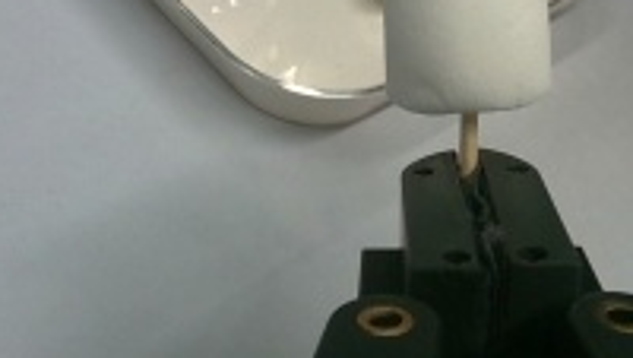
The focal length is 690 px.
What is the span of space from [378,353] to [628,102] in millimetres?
178

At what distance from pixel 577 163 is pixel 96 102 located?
5.16 inches

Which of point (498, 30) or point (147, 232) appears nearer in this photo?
point (498, 30)

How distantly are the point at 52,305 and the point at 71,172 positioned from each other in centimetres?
3.4

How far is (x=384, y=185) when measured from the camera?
176 mm

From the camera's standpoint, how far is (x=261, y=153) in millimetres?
176

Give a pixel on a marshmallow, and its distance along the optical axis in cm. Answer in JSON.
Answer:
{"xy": [466, 7], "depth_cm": 8.7}

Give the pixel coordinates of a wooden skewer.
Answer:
(470, 144)

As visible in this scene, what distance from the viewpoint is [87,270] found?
0.15m

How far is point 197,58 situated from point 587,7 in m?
0.14

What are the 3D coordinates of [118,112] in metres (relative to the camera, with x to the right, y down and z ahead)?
(-0.048, -0.016, 0.177)

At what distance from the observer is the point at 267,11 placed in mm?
207

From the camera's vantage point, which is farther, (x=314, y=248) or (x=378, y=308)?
(x=314, y=248)

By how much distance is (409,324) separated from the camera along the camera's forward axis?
71 mm

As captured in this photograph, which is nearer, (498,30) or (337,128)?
(498,30)

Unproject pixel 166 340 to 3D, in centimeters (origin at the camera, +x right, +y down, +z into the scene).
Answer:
(-3.0, 3.3, 14.4)

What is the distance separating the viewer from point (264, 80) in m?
0.17

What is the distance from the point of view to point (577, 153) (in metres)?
0.19

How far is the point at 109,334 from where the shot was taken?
0.469 feet
